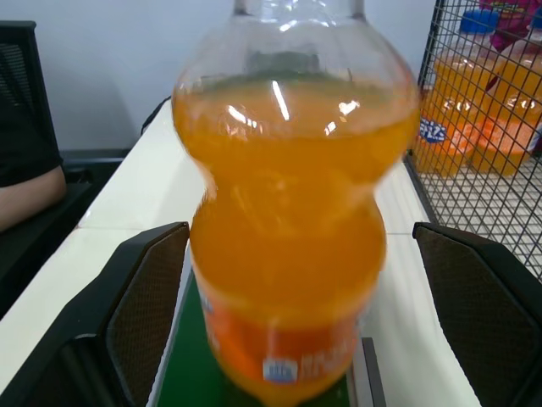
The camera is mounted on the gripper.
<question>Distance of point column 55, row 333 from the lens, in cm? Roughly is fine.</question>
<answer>6 cm</answer>
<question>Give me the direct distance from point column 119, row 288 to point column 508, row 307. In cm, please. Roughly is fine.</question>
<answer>7 cm</answer>
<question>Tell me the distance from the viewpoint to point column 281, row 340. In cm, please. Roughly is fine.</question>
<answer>10 cm</answer>
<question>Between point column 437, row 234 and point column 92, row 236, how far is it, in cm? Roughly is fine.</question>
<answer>33 cm</answer>
